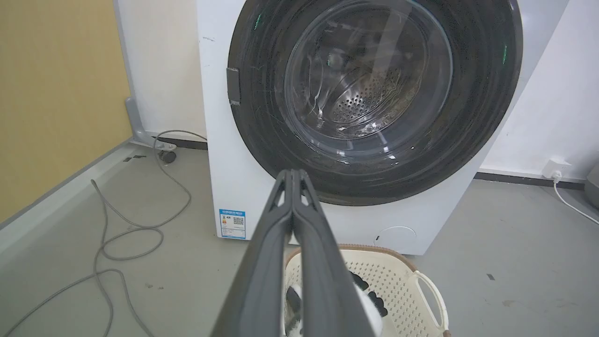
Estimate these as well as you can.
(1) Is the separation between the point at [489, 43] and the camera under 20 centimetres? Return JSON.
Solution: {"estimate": false}
